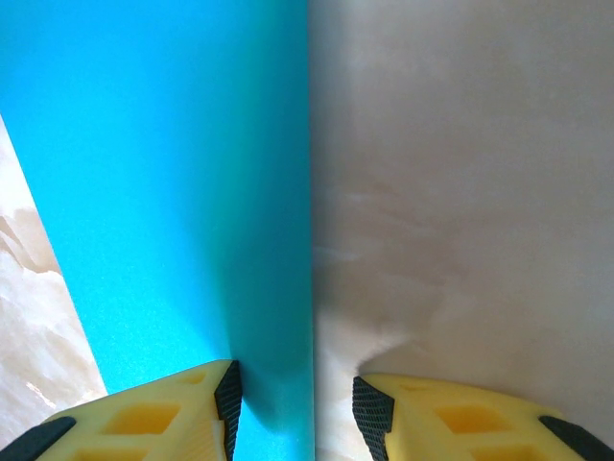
How far would I have to move to get from the spot at pixel [329, 253] to the paper @ [173, 191] in a straight line?

3.6 cm

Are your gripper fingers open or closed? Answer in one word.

Open

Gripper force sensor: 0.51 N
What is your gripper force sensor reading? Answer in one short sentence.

My gripper force sensor reads 0.51 N.

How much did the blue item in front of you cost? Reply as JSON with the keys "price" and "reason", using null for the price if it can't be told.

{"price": null, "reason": "The price can't be told from the photo."}

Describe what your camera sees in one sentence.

A smooth, bright blue sheet-like object lies on a wrinkled brownish paper-like surface, with two yellow gripper fingers with black pads at the bottom of the view.

